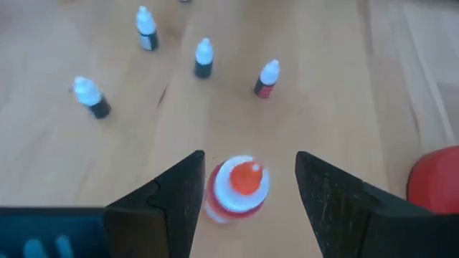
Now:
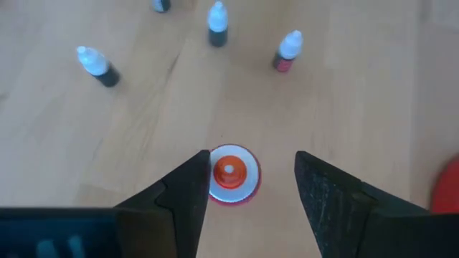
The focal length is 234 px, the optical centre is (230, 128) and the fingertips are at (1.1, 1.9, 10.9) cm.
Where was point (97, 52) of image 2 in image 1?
[92, 83]
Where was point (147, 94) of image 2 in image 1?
[137, 123]
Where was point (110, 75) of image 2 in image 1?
[101, 106]
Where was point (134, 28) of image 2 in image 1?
[124, 64]
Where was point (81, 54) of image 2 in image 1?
[78, 85]
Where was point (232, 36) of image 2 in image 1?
[215, 69]
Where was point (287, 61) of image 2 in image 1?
[268, 87]
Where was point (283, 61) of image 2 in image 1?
[264, 87]
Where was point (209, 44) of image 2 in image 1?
[195, 76]
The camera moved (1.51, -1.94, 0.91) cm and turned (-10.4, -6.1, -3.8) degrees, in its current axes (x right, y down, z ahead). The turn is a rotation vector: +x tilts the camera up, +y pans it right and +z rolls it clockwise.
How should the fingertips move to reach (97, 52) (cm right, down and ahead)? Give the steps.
Match in image 1: (92, 83)
Lens distortion: small
Corrected for the turn = (92, 83) rotated by (10.4, 6.1, 3.8) degrees = (122, 32)
Shift in x = 122 - 97 = 25 px
Pixels from centre = 122 - 230 = -108 px
Depth = (focal length × move right - pixels from centre × move ahead) / shift = (234 × 1.51 - (-108) × 0.91) / 25 = (353.34 - (-98.28)) / 25 = 451.62 / 25 = 18.1 cm
Right of the camera ≈ -10.5 cm
Down from the camera ≈ -5.9 cm
From the fingertips = (right, down, depth) - fingertips = (-10.5, -5.9, 18.1) - (1.1, 1.9, 10.9) = (-11.6, -7.8, 7.2) cm
Would closing now pinch that exact spot? no
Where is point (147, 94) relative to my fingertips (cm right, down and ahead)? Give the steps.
Match in image 1: (137, 123)
Lens distortion: small
Corrected for the turn = (137, 123) rotated by (10.4, 6.1, 3.8) degrees = (165, 75)
Shift in y = 75 - 94 = -19 px
Pixels from centre = 75 - 128 = -53 px
Depth = (focal length × move down - pixels from centre × move ahead) / shift = (234 × (-1.94) - (-53) × 0.91) / (-19) = (-453.96 - (-48.23)) / (-19) = -405.73 / (-19) = 21.4 cm
Right of the camera = (x - centre x) × depth / focal length = (147 - 230) × 21.4 / 234 = -7.6 cm
Down from the camera = (y - centre y) × depth / focal length = (94 - 128) × 21.4 / 234 = -3.1 cm
From the fingertips = (right, down, depth) - fingertips = (-7.6, -3.1, 21.4) - (1.1, 1.9, 10.9) = (-8.7, -5.0, 10.5) cm
Would closing now pinch that exact spot? no
